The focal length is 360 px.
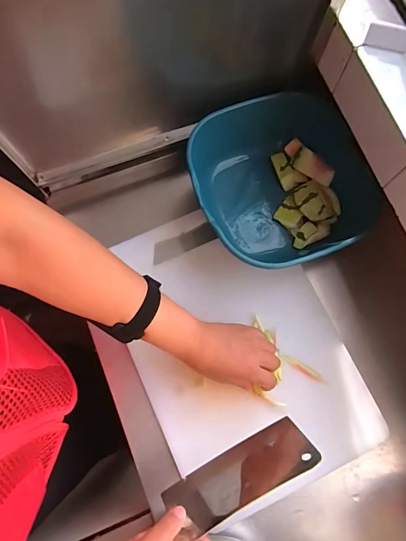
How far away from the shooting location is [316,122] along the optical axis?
57.1 centimetres

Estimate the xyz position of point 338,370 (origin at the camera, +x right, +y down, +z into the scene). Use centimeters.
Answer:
(20.1, 14.8, 53.6)

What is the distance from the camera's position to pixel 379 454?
20.48 inches

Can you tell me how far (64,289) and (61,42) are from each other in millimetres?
401

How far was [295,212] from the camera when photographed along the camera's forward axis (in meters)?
0.580

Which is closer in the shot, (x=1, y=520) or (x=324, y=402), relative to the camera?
(x=1, y=520)

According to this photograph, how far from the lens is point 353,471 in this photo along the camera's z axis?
511 millimetres

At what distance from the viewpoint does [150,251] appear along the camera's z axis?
22.30 inches

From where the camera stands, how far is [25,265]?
1.033 feet

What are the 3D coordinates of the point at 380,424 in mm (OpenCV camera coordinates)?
(261, 227, 530)

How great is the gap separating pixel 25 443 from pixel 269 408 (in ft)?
1.029

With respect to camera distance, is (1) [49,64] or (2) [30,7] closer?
(2) [30,7]

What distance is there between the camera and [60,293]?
35.0cm

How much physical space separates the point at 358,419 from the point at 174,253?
1.207 feet

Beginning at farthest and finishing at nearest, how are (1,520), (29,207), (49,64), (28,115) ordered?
(28,115) > (49,64) > (1,520) > (29,207)

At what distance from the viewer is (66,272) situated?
1.105 feet

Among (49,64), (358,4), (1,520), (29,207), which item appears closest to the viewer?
(29,207)

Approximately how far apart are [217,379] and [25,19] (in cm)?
54.2

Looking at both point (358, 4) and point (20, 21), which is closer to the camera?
point (358, 4)

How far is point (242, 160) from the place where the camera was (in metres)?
0.600

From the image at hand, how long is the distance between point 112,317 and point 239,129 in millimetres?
357

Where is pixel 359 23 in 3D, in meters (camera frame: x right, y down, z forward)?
(0.185, -0.292, 0.433)

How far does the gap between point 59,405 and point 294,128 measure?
0.529m
